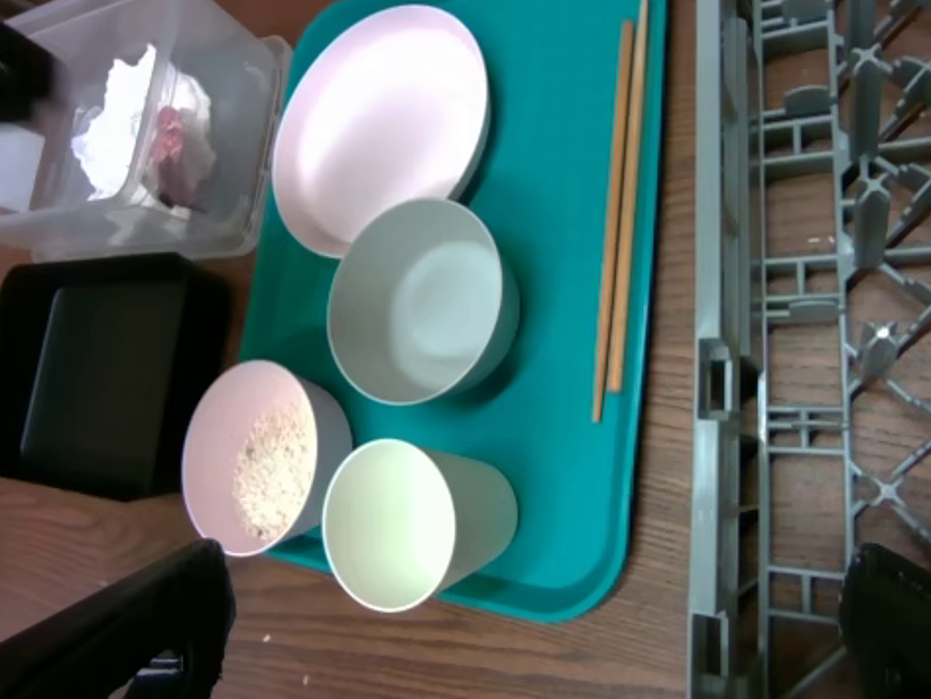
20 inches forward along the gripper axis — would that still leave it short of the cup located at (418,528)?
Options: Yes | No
No
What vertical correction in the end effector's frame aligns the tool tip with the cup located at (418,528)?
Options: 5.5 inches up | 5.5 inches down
5.5 inches down
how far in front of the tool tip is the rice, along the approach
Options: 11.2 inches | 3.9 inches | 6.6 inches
11.2 inches
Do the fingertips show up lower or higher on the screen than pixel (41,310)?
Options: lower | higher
lower
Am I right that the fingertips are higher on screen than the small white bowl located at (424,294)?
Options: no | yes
no
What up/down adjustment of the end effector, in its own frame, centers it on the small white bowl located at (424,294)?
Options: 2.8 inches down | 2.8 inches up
2.8 inches down
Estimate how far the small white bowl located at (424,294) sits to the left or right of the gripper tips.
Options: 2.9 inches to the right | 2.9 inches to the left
2.9 inches to the left
